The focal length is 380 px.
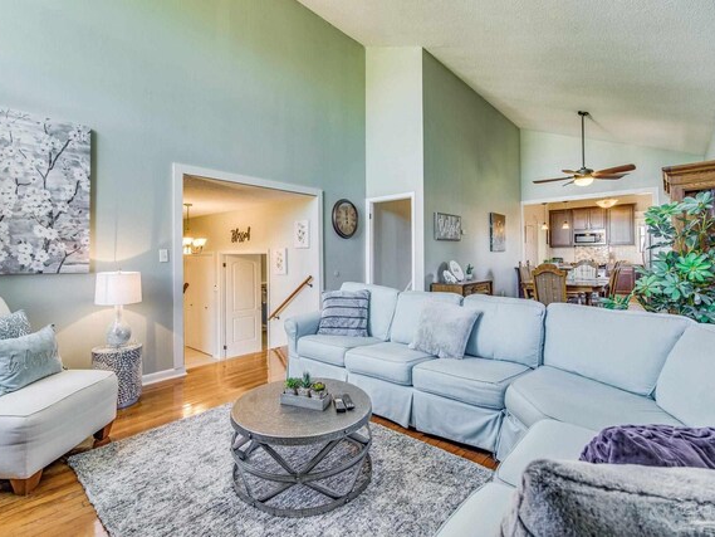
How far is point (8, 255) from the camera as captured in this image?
2.93 metres

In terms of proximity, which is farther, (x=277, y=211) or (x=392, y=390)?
(x=277, y=211)

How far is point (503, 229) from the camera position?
7.62m

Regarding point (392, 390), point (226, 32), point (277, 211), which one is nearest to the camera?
point (392, 390)

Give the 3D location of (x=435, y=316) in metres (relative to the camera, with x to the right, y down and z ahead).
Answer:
(0.60, 0.37, 3.00)

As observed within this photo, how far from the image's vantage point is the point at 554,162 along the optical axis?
25.6 ft

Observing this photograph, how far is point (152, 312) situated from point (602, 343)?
385 centimetres

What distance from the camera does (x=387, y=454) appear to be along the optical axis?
2364mm

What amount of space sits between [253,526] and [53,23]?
13.7 ft

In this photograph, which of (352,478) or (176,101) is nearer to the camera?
(352,478)

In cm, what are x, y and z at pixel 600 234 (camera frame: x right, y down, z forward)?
(603, -84, 974)

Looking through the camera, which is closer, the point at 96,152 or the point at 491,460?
the point at 491,460

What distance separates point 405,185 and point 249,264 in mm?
2819

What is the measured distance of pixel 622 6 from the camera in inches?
122

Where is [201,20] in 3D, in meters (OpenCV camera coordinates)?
(-1.72, -2.72, 4.12)

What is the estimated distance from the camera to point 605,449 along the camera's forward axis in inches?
32.0

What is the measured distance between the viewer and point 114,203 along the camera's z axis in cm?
353

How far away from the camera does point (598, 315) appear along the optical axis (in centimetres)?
246

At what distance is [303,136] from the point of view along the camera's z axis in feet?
17.0

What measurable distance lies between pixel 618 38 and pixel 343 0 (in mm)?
3021

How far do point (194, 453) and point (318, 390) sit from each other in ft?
3.24

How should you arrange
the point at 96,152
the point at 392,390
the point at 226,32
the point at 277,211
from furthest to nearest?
the point at 277,211 > the point at 226,32 > the point at 96,152 > the point at 392,390

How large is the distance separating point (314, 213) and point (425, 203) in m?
1.56
